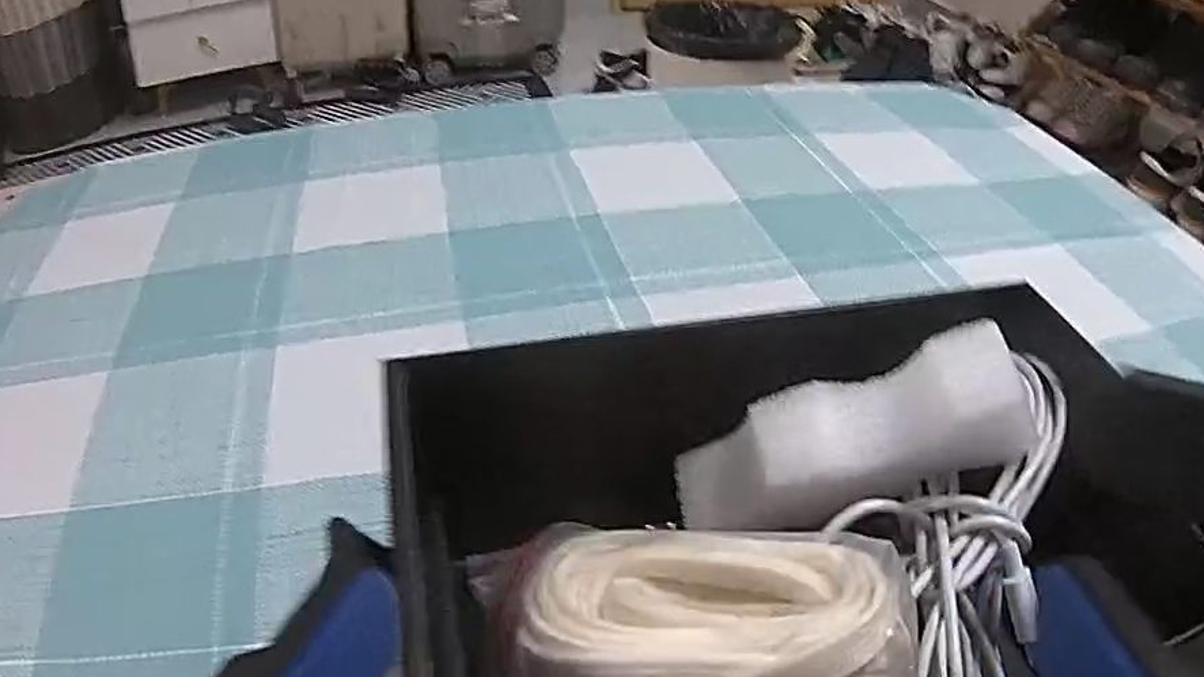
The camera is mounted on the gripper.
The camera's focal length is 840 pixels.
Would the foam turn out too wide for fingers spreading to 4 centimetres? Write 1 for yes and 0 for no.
0
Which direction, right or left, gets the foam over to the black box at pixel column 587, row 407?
Left.
